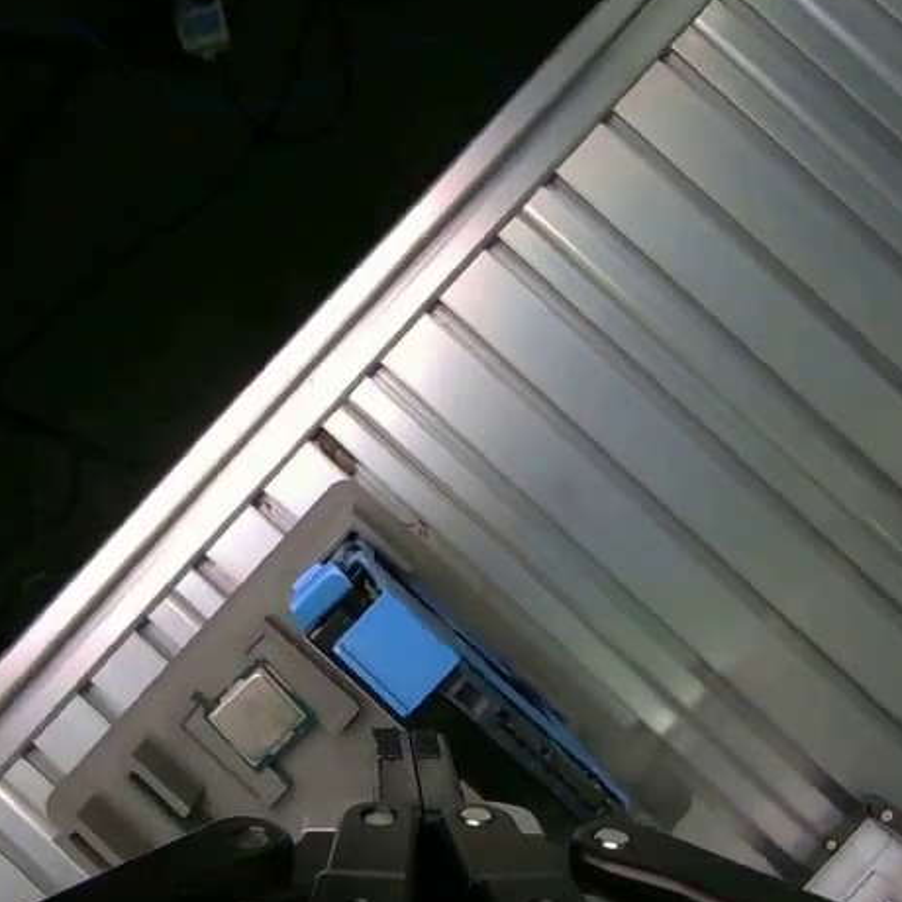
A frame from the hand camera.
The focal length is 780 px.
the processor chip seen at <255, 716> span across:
1.4 inches
